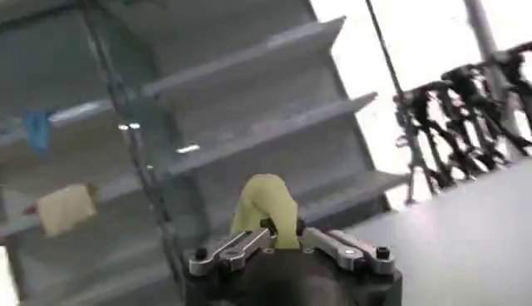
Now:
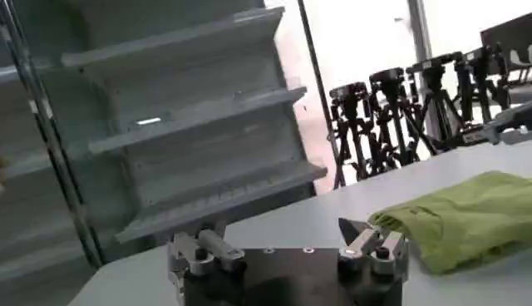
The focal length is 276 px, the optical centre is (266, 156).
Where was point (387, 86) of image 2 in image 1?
[460, 85]
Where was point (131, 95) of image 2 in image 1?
[197, 118]
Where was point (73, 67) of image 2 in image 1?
[150, 95]
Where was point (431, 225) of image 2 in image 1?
out of view
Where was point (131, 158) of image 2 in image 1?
[199, 179]
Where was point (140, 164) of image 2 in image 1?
[208, 184]
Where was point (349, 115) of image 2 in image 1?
[421, 118]
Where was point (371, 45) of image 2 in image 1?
[428, 46]
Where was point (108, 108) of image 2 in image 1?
[177, 132]
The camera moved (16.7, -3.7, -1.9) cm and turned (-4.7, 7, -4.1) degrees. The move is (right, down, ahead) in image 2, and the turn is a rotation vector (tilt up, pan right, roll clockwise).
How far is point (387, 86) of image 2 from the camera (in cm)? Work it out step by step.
In image 1: (460, 85)
Lens distortion: small
With the camera's turn undone = (460, 85) rotated by (4.7, -7, 4.1) degrees = (422, 79)
Disparity in x = 422 - 387 = 35 px
Pixels from centre = 422 - 266 = 156 px
Depth = (focal length * move right - pixels from centre * move ahead) / disparity = (276 * 16.7 - 156 * (-1.9)) / 35 = (4609.2 - (-296.4)) / 35 = 4905.6 / 35 = 140.2 cm
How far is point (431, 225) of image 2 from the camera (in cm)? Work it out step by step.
In image 1: out of view, so can't triangulate
Depth by eye ≈ 37.4 cm
